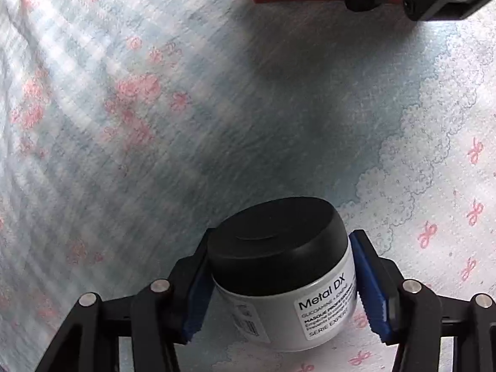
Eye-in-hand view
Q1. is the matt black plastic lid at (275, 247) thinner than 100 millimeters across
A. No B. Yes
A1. B.

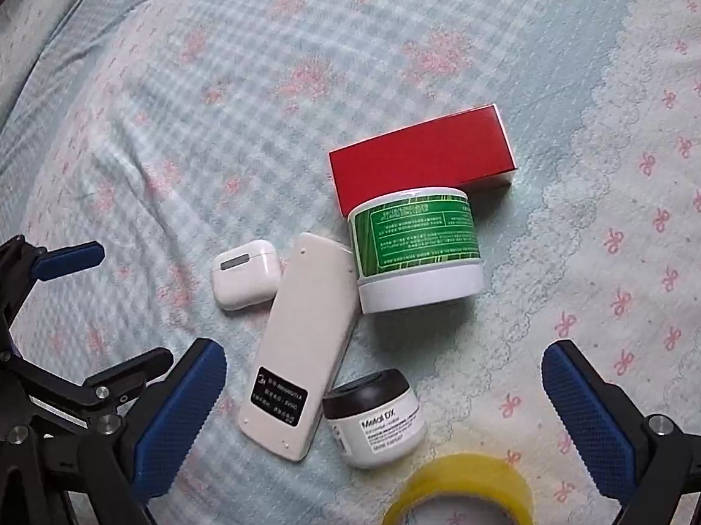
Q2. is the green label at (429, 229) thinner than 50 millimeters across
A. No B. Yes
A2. B.

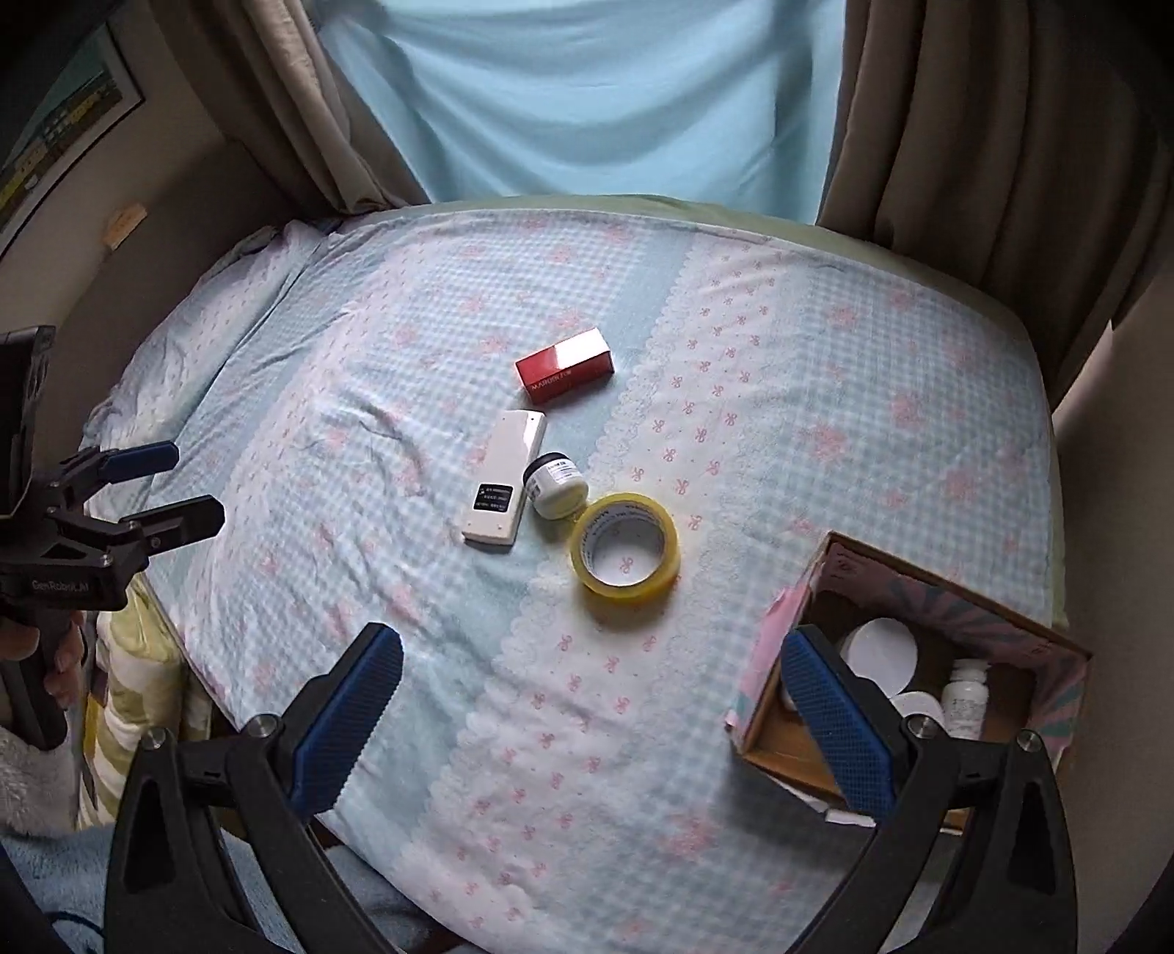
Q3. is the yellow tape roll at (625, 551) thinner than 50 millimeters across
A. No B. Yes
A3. A.

